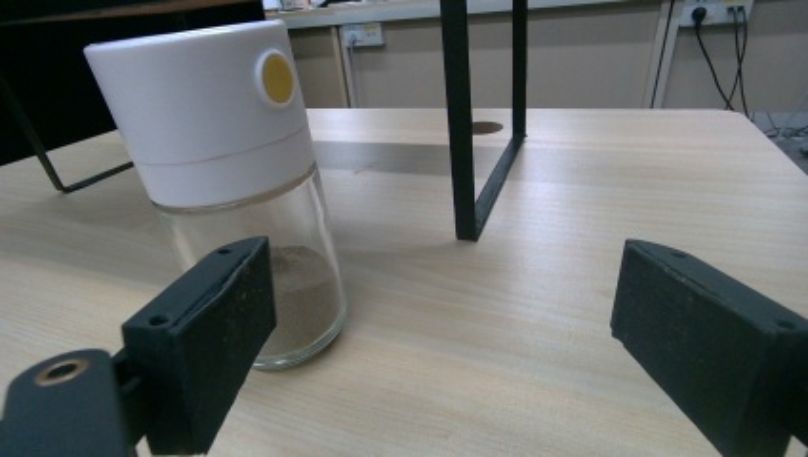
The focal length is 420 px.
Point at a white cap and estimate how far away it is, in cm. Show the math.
Pixel: (237, 181)
Endpoints: (120, 131), (302, 97)
Apparent span = sqrt((302 - 120)^2 + (131 - 97)^2) = 185 px
Actual span ≈ 7.2 cm
Depth = focal length * actual span / apparent span = 420 * 7.2 / 185 = 16.3 cm
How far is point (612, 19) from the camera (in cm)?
122.2
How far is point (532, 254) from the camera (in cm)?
30.0
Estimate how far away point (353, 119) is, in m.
0.70
